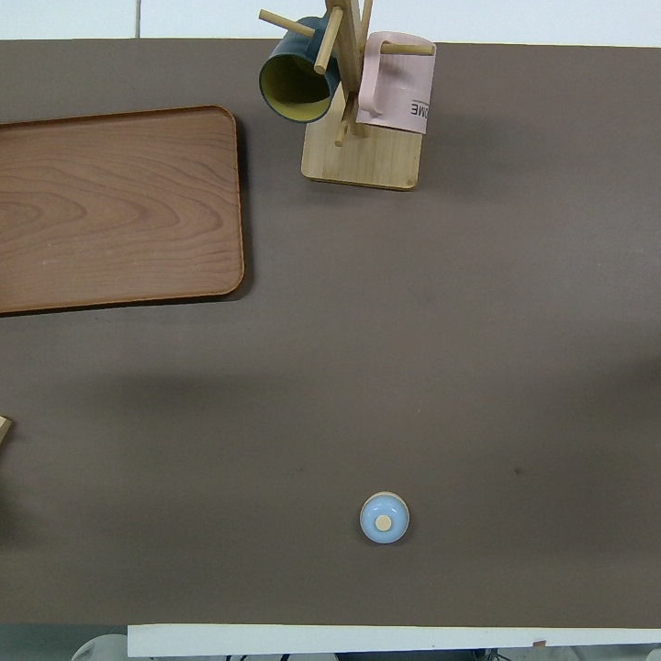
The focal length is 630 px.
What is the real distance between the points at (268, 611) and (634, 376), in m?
0.575
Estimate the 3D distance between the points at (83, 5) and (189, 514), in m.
0.726
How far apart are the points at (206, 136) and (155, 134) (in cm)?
7.0
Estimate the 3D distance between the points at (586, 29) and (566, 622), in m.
0.810
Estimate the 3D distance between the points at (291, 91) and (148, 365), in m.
0.404
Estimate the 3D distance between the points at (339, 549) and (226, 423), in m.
0.224
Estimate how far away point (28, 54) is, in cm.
88.4
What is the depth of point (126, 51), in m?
0.880
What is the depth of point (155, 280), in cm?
84.8
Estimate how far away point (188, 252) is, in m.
0.850
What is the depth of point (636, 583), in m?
0.822
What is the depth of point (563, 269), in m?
0.861
